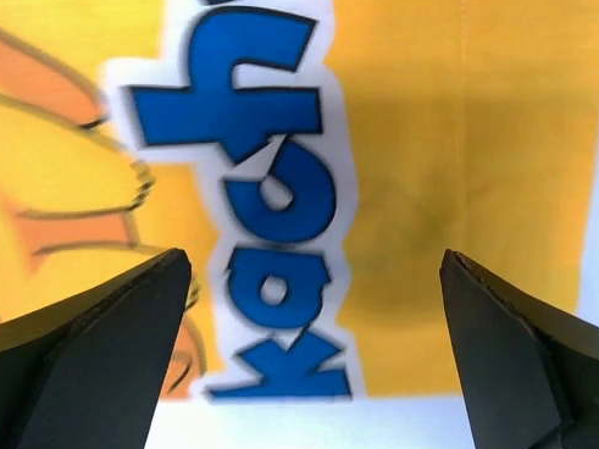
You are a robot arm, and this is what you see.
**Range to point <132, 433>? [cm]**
11

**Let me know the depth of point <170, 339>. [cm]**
14

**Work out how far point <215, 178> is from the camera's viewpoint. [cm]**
19

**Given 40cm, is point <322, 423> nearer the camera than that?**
yes

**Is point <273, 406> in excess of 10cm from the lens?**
yes

